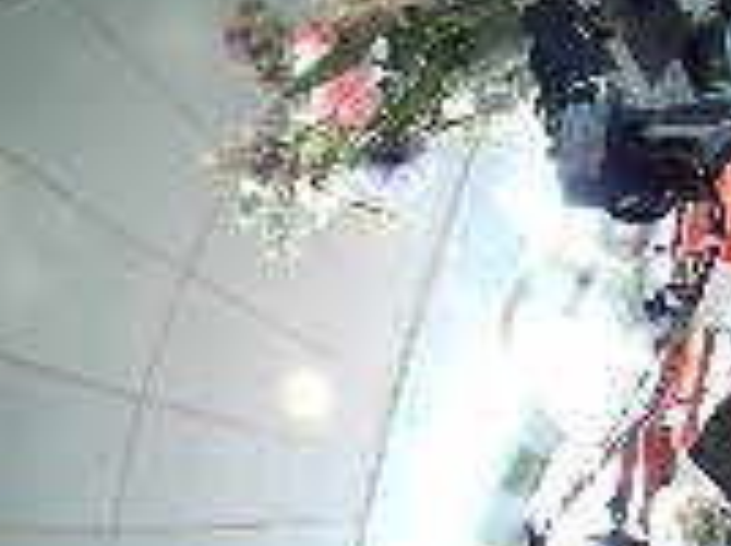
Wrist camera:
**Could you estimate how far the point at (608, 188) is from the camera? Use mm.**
302mm.

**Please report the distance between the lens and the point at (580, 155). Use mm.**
298mm.

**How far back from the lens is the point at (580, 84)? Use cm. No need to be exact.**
25cm.

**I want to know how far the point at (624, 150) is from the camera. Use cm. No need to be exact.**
29cm.

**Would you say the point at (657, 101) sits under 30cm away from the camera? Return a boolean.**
True

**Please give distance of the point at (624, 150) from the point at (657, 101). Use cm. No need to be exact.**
11cm.

